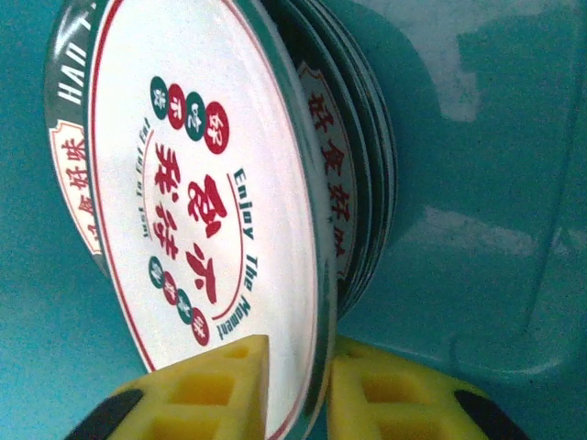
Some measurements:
Operator: For this image, determine the depth of the point at (x=472, y=95). Use centimetres.
Robot: 12.9 cm
Operator: I need to know: is the point at (x=147, y=337) nearer the camera than the point at (x=368, y=38) is? Reply YES or NO.
Robot: NO
Operator: what is distance of the point at (x=459, y=80) to the camera
Use centimetres.
Robot: 12.9 cm
Operator: Who's farther from the camera here, the point at (x=571, y=58) or the point at (x=87, y=27)?
Robot: the point at (x=87, y=27)
Operator: I want to know how far the point at (x=355, y=315) is from the camera. Use centimetres.
Robot: 18.3 cm
